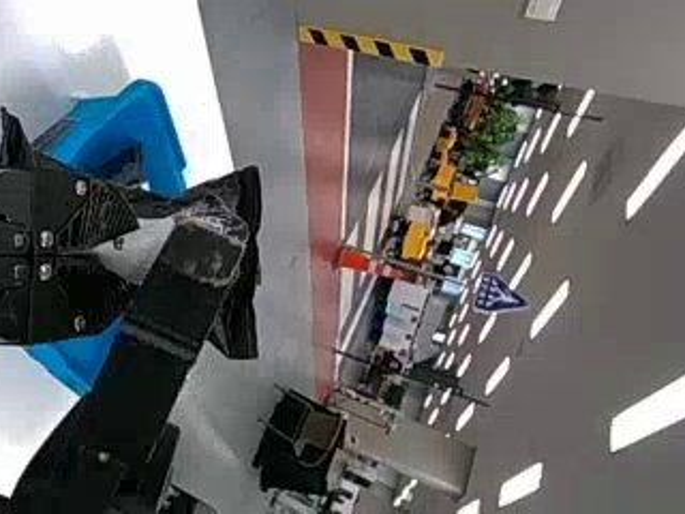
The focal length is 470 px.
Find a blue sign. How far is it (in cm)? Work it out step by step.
Location: (497, 298)
Edge pixels: (476, 292), (516, 292)
Span in the image = 516 − 476 = 40 px
True span ≈ 36.8 cm
Depth = focal length × true span ÷ span in the image = 470 × 36.8 ÷ 40 = 432.4 cm
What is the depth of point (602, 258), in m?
4.758
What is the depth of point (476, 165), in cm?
1013.3
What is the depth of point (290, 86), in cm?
278.6
